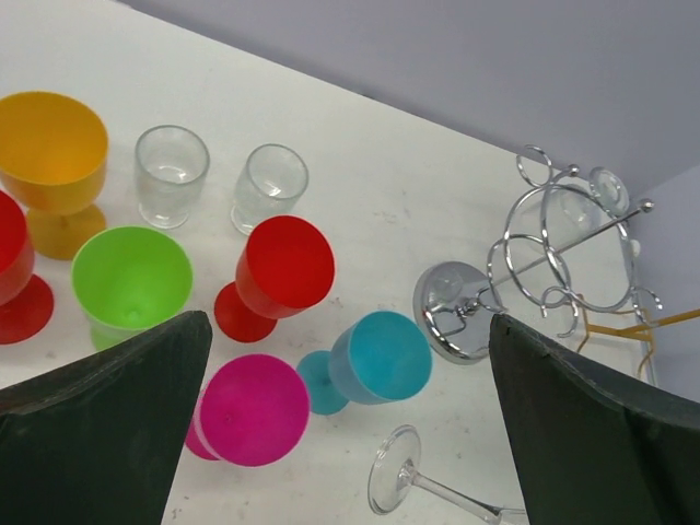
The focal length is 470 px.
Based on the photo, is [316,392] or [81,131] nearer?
[81,131]

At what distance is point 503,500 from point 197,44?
2.405ft

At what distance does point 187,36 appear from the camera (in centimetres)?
65.3

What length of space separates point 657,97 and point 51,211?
0.835 meters

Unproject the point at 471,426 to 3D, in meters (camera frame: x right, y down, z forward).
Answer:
(0.162, 0.217, 0.618)

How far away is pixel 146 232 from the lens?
1.220 ft

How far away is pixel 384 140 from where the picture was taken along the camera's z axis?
2.418 ft

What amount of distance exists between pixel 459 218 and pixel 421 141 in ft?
0.465

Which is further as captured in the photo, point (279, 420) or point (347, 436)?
point (347, 436)

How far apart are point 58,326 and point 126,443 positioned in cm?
44.1

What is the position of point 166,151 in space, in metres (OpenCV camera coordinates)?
(-0.177, -0.108, 0.465)

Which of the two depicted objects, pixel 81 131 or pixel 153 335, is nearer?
pixel 153 335

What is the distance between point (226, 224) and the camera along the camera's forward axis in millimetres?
580

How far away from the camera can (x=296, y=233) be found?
16.73 inches

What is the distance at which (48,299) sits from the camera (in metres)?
0.470

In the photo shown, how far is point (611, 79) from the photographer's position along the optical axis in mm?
702

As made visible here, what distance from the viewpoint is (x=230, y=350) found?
52.7cm

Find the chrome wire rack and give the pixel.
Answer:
(446,310)
